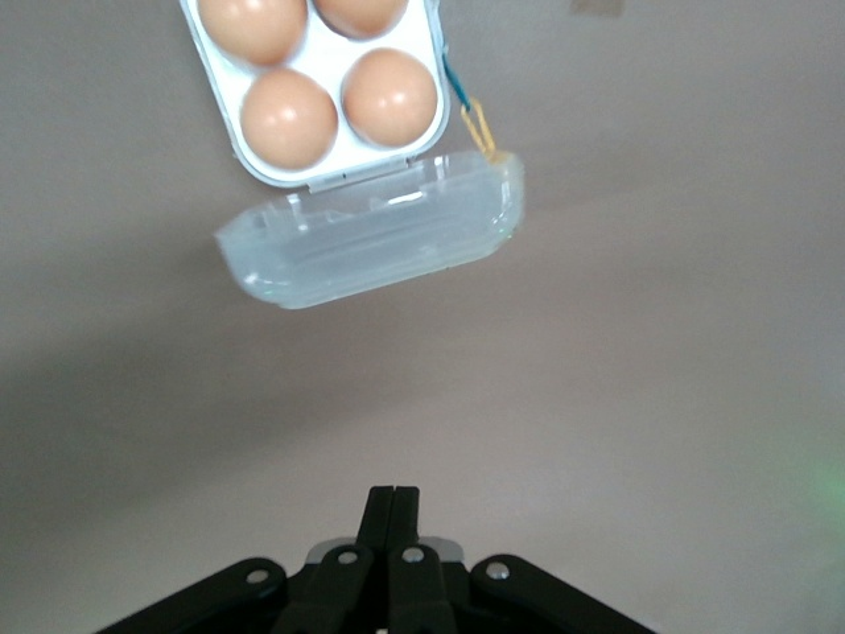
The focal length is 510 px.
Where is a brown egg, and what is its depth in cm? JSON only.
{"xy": [259, 32], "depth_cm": 20.2}
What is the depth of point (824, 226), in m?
0.345
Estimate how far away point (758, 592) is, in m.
0.493
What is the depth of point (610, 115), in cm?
29.0
